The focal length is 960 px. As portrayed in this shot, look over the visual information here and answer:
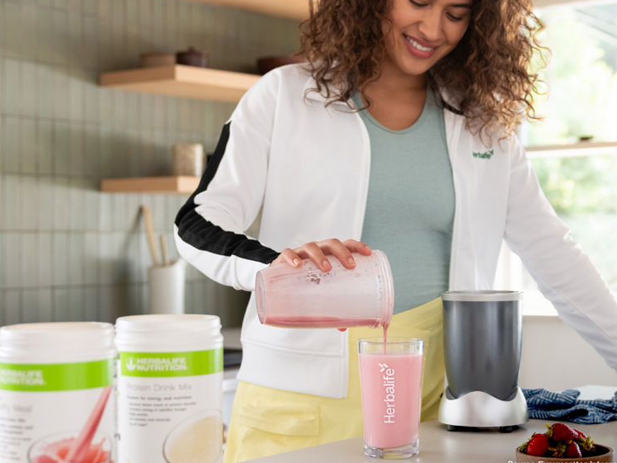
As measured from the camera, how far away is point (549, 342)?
3332mm

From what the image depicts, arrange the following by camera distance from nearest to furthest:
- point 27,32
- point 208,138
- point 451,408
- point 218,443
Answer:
point 218,443, point 451,408, point 27,32, point 208,138

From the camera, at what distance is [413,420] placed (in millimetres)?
1120

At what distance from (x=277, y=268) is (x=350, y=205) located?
426 mm

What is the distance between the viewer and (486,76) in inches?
63.9

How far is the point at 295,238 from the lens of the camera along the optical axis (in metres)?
1.50

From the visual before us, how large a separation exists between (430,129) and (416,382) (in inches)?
22.7

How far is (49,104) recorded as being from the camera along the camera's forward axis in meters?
3.10

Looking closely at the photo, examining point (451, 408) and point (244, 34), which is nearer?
point (451, 408)

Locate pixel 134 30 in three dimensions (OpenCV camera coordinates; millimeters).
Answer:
(-595, -687, 3354)

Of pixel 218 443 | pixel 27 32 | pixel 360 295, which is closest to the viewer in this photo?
pixel 218 443

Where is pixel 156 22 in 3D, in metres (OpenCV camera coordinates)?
(-0.53, -0.73, 3.42)

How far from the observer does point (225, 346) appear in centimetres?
306

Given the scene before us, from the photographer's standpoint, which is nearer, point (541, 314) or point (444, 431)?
point (444, 431)

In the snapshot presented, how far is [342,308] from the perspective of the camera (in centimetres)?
107

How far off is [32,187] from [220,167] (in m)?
1.76

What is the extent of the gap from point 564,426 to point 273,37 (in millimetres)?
2955

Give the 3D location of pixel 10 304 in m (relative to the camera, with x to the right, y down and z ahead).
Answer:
(-0.91, 0.22, 3.01)

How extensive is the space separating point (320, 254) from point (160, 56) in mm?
2291

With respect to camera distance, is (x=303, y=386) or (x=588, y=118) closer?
(x=303, y=386)

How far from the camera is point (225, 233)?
1.27m

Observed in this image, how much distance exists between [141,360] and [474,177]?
883 millimetres

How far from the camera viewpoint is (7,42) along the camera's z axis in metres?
3.00
